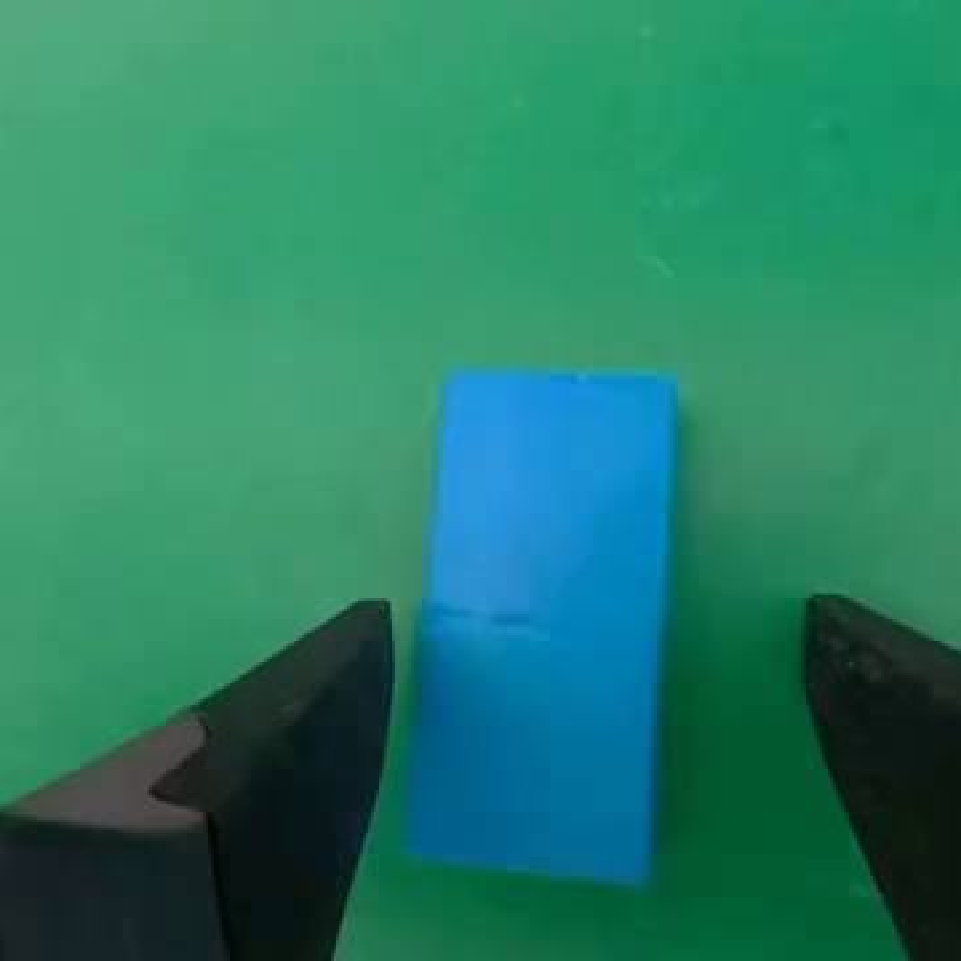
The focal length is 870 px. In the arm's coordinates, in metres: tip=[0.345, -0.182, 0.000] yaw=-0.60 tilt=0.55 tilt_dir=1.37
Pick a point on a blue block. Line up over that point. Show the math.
Blue block: pixel (543, 620)
Spot straight below the gripper: (594, 633)
Gap right in the image ~ -0.005 m
Gap up in the image ~ 0.002 m
Image right, in the arm's axes = (cos(yaw), sin(yaw)) = (cos(-0.60), sin(-0.60)) = (0.825, -0.565)
Image up, in the arm's axes = (-sin(yaw), cos(yaw)) = (0.565, 0.825)
Move = gap right * image right + gap up * image up = -0.005 * (0.825, -0.565) + 0.002 * (0.565, 0.825) = (-0.003, 0.004) m
New position = tip + move = (0.345, -0.182) + (-0.003, 0.004) = (0.342, -0.178) m
Distance to move = sqrt((-0.003)**2 + 0.004**2) = 0.005 m
Lined up before the move (within 0.02 m)? 0.005 < 0.02, so yes
